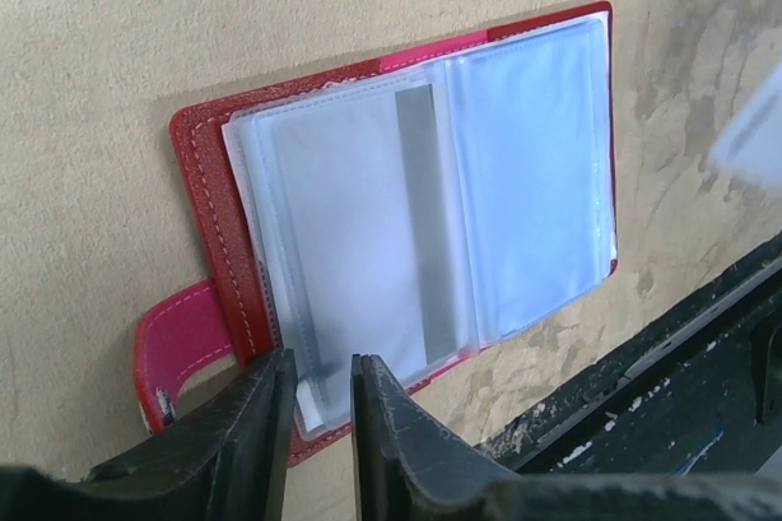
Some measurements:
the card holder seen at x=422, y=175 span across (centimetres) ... 9
